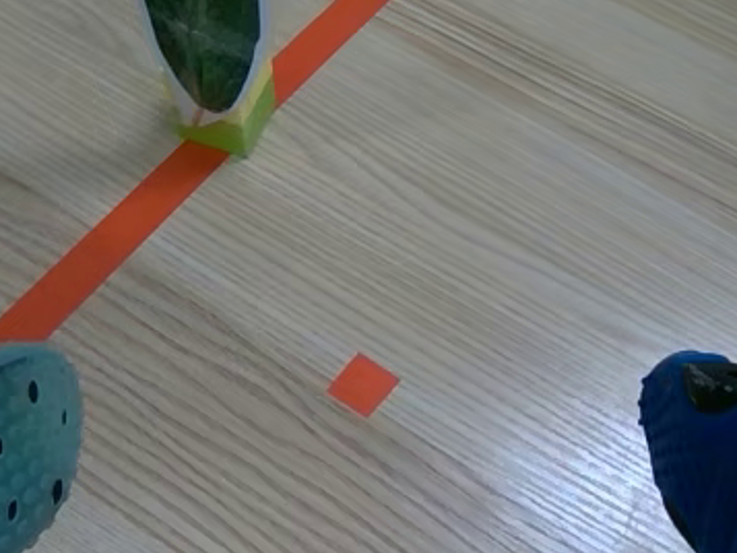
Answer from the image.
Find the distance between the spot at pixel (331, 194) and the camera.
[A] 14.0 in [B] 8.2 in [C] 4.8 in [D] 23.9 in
[A] 14.0 in
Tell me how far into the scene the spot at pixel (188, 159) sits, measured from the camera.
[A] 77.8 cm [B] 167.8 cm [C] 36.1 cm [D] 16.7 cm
[C] 36.1 cm
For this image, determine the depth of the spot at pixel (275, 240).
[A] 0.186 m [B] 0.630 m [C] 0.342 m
[C] 0.342 m
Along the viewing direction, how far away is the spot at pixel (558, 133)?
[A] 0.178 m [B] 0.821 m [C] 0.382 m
[C] 0.382 m
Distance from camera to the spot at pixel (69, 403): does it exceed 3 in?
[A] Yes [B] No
[A] Yes
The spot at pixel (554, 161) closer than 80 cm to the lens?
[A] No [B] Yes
[B] Yes
